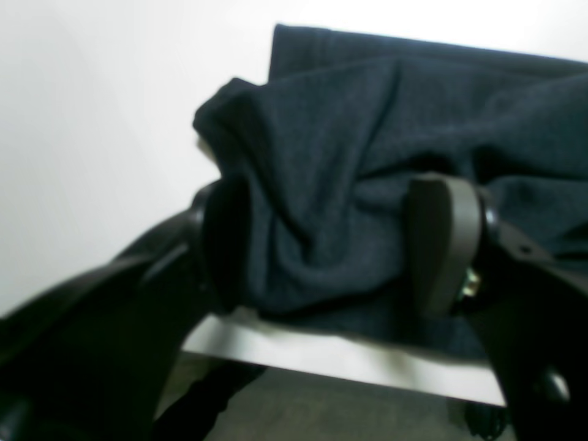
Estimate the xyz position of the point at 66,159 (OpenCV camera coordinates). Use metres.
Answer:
(-0.112, -0.030, 0.180)

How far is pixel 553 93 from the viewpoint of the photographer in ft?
0.370

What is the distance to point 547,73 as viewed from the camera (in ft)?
0.388

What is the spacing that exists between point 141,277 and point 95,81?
142 millimetres

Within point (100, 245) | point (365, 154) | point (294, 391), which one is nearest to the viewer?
point (365, 154)

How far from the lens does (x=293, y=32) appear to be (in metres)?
0.138

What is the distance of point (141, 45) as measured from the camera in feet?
0.543

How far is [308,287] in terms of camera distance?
0.130 meters

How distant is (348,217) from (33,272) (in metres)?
0.169

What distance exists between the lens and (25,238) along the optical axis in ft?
0.621

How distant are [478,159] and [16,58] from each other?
0.227 metres

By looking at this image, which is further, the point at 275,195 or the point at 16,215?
the point at 16,215

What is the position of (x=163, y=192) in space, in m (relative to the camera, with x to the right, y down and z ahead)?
(-0.061, -0.013, 0.167)

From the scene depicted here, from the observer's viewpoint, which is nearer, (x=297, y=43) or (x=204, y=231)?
(x=204, y=231)

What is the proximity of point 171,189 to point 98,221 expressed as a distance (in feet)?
0.141

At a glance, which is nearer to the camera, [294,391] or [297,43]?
[297,43]

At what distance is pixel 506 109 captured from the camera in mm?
119

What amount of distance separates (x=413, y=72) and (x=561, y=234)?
85mm

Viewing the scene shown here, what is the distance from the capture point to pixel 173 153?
165 millimetres

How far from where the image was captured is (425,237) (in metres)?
0.093

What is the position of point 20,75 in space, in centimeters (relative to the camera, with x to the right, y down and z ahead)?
(-13.7, -7.3, 18.5)

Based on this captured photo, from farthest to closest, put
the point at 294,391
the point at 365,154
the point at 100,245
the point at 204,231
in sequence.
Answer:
the point at 294,391, the point at 100,245, the point at 365,154, the point at 204,231
